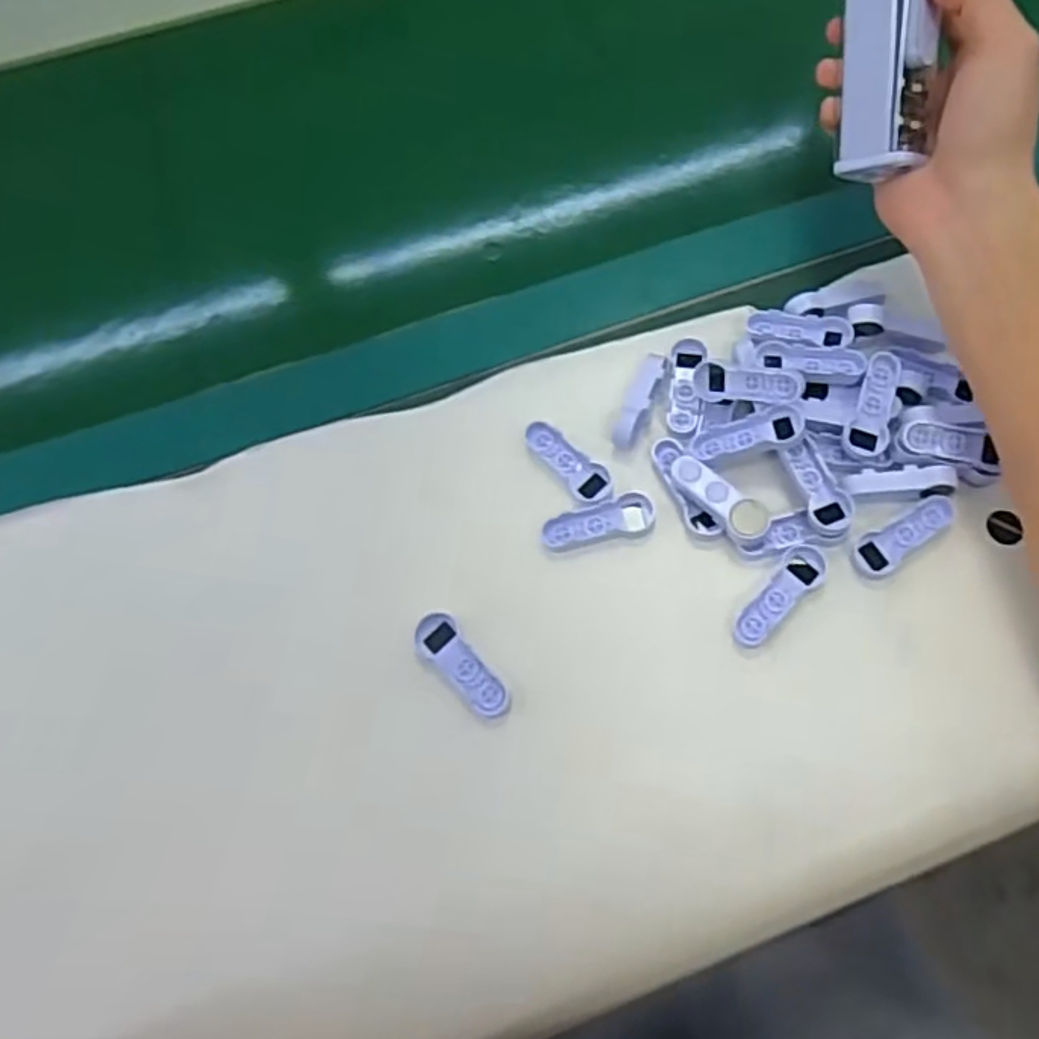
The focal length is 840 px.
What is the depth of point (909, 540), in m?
0.361
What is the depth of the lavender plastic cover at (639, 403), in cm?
38.9
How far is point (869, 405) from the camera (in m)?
0.373
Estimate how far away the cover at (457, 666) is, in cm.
34.3
